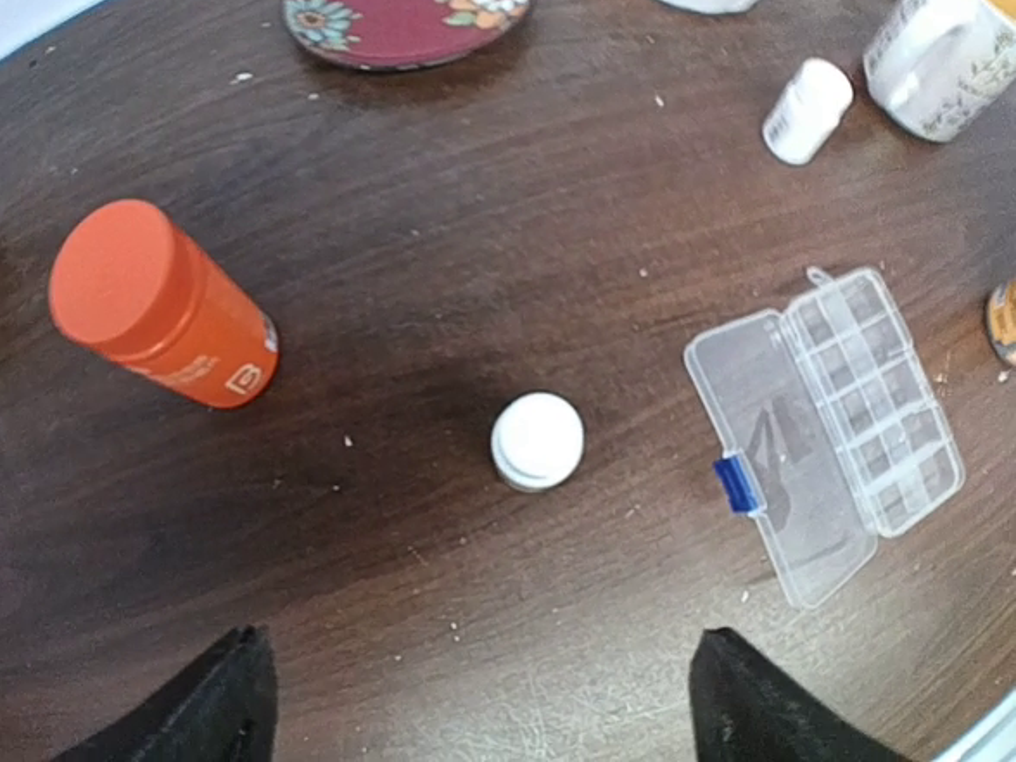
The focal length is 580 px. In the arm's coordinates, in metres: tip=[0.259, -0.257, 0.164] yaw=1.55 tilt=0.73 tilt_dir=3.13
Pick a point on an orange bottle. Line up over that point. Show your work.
Orange bottle: pixel (135, 291)
Going straight down, the gripper lands at: (485, 593)
Gap right in the image ≈ -0.110 m
Gap up in the image ≈ 0.092 m
Image right, in the arm's axes = (cos(yaw), sin(yaw)) = (cos(1.55), sin(1.55)) = (0.021, 1.000)
Image up, in the arm's axes = (-sin(yaw), cos(yaw)) = (-1.000, 0.021)
Move = gap right · image right + gap up · image up = -0.110 · (0.021, 1.000) + 0.092 · (-1.000, 0.021) = (-0.094, -0.108) m
Goal = tip + move = (0.259, -0.257) + (-0.094, -0.108) = (0.165, -0.365) m
Distance to move = √((-0.094)² + (-0.108)²) = 0.143 m
Lined up before the move (within 0.02 m)? 0.143 ≥ 0.02, so no
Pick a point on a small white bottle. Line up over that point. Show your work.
Small white bottle: pixel (818, 95)
Going straight down, the gripper lands at: (485, 593)
Gap right in the image ≈ 0.170 m
Gap up in the image ≈ 0.227 m
Image right, in the arm's axes = (cos(yaw), sin(yaw)) = (cos(1.55), sin(1.55)) = (0.021, 1.000)
Image up, in the arm's axes = (-sin(yaw), cos(yaw)) = (-1.000, 0.021)
Move = gap right · image right + gap up · image up = 0.170 · (0.021, 1.000) + 0.227 · (-1.000, 0.021) = (-0.223, 0.175) m
Goal = tip + move = (0.259, -0.257) + (-0.223, 0.175) = (0.036, -0.082) m
Distance to move = √((-0.223)² + 0.175²) = 0.283 m
Lined up before the move (within 0.02 m)? 0.283 ≥ 0.02, so no
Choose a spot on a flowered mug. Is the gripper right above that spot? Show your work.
Flowered mug: pixel (940, 61)
Going straight down, the gripper lands at: (485, 593)
Gap right in the image ≈ 0.272 m
Gap up in the image ≈ 0.269 m
Image right, in the arm's axes = (cos(yaw), sin(yaw)) = (cos(1.55), sin(1.55)) = (0.021, 1.000)
Image up, in the arm's axes = (-sin(yaw), cos(yaw)) = (-1.000, 0.021)
Move = gap right · image right + gap up · image up = 0.272 · (0.021, 1.000) + 0.269 · (-1.000, 0.021) = (-0.263, 0.278) m
Goal = tip + move = (0.259, -0.257) + (-0.263, 0.278) = (-0.004, 0.021) m
Distance to move = √((-0.263)² + 0.278²) = 0.383 m
Lined up (within 0.02 m)? 0.383 ≥ 0.02, so no
